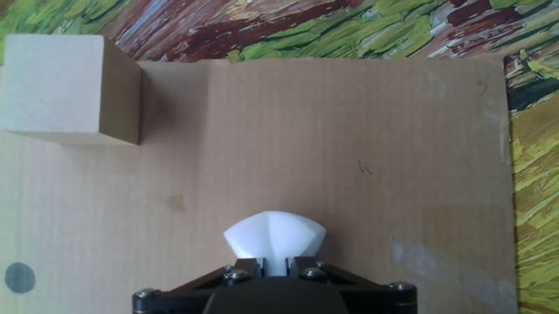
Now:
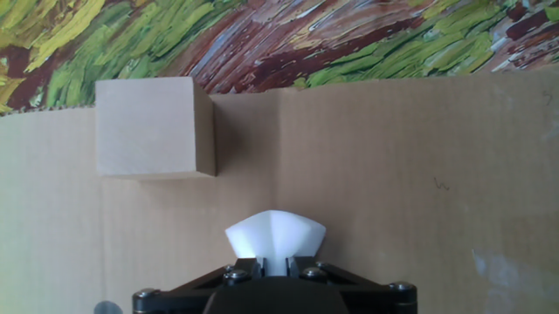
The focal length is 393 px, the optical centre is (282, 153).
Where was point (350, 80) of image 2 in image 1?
[285, 56]
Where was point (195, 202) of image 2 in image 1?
[115, 170]
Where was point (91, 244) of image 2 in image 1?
[8, 204]
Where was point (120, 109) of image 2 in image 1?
[27, 64]
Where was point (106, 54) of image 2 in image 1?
[39, 13]
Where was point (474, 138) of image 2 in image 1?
[404, 123]
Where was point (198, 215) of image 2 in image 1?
[118, 183]
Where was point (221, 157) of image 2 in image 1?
[146, 126]
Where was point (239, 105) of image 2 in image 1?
[169, 74]
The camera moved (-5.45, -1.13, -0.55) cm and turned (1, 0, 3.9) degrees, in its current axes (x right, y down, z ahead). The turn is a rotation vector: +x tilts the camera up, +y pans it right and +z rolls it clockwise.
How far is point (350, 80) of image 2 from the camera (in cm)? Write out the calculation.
Match in image 1: (285, 56)
Lens distortion: small
Corrected for the turn = (285, 56) rotated by (-1, 0, -3.9) degrees = (279, 63)
Disparity in x = 279 - 350 = -71 px
Pixels from centre = 279 - 282 = -3 px
Depth = (focal length × move right - pixels from centre × move ahead) / disparity = (393 × (-5.45) - (-3) × (-0.55)) / (-71) = (-2141.85 - 1.65) / (-71) = -2143.5 / (-71) = 30.2 cm
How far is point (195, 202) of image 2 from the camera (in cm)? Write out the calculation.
Match in image 1: (115, 170)
Lens distortion: small
Corrected for the turn = (115, 170) rotated by (-1, 0, -3.9) degrees = (117, 188)
Disparity in x = 117 - 195 = -78 px
Pixels from centre = 117 - 282 = -165 px
Depth = (focal length × move right - pixels from centre × move ahead) / disparity = (393 × (-5.45) - (-165) × (-0.55)) / (-78) = (-2141.85 - 90.75) / (-78) = -2232.6 / (-78) = 28.6 cm
